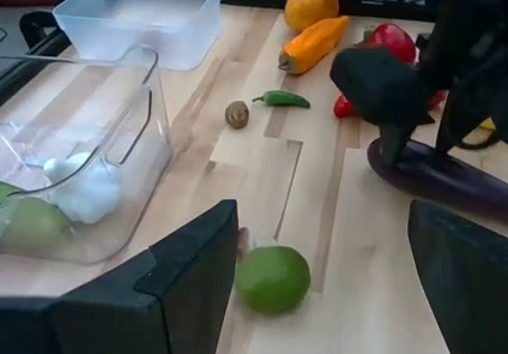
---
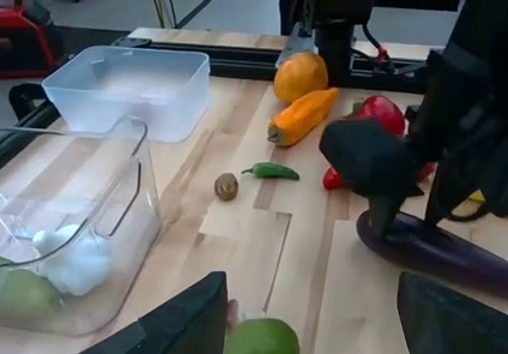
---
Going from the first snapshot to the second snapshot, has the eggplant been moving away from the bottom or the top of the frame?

The top

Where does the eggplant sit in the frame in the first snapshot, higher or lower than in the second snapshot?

Higher

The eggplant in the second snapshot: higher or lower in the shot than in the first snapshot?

Lower

